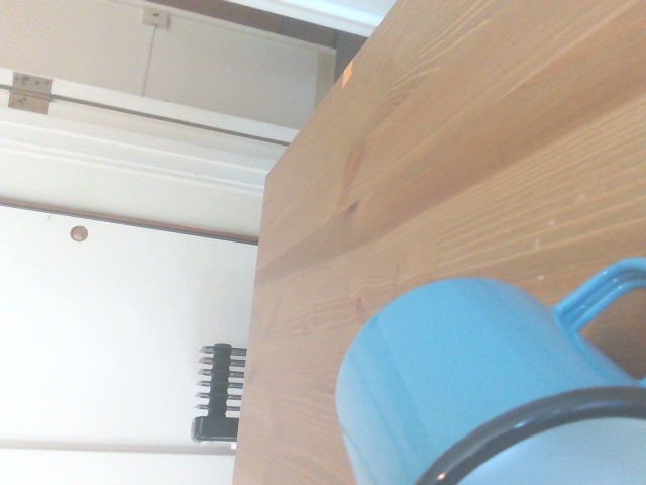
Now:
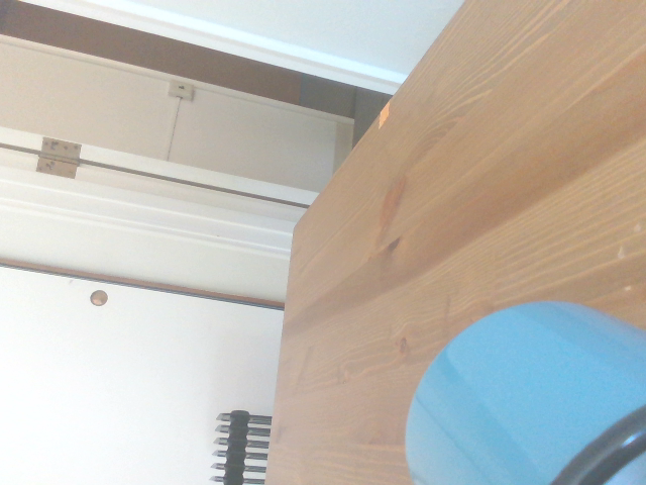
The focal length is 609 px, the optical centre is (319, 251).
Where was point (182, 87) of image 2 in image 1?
[157, 14]
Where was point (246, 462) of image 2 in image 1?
[229, 391]
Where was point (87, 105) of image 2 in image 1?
[58, 33]
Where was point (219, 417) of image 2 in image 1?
[202, 350]
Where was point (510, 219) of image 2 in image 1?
[450, 198]
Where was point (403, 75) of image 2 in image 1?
[378, 16]
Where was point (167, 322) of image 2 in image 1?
[148, 258]
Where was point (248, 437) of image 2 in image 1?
[231, 368]
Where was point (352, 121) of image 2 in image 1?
[334, 52]
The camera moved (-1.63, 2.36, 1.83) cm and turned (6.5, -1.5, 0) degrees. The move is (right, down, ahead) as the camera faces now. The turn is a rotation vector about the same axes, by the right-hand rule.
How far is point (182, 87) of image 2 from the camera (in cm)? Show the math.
In image 1: (157, 14)
Lens distortion: small
Without the rotation = (157, 14) rotated by (-6.5, 1.5, 0) degrees = (179, 92)
Parallax in y = 92 − 87 = 5 px, too small to triangulate
Depth ≈ 315.2 cm
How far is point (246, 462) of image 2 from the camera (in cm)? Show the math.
In image 1: (229, 391)
Lens distortion: small
Without the rotation = (229, 391) rotated by (-6.5, 1.5, 0) degrees = (243, 465)
Parallax in x = 243 − 246 = -3 px, too small to triangulate
Depth ≈ 200.1 cm
